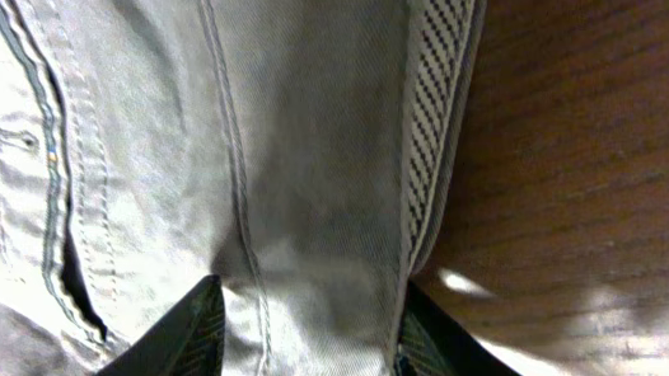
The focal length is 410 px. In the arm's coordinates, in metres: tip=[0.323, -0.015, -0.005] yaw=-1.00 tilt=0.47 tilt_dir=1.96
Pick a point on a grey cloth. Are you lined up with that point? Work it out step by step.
Grey cloth: at (157, 81)
Where the gripper would land: (303, 307)
Offset right in the picture ≈ -0.040 m
Offset up in the picture ≈ 0.048 m
Picture right, in the arm's axes = (cos(yaw), sin(yaw)) = (cos(-1.00), sin(-1.00)) = (0.540, -0.841)
Picture up, in the arm's axes = (-sin(yaw), cos(yaw)) = (0.841, 0.540)
Move = offset right · picture right + offset up · picture up = -0.040 · (0.540, -0.841) + 0.048 · (0.841, 0.540) = (0.019, 0.060) m
New position = tip + move = (0.323, -0.015) + (0.019, 0.060) = (0.342, 0.045) m
Length of the move = √(0.019² + 0.060²) = 0.063 m
Lined up (within 0.02 m)? 0.063 ≥ 0.02, so no
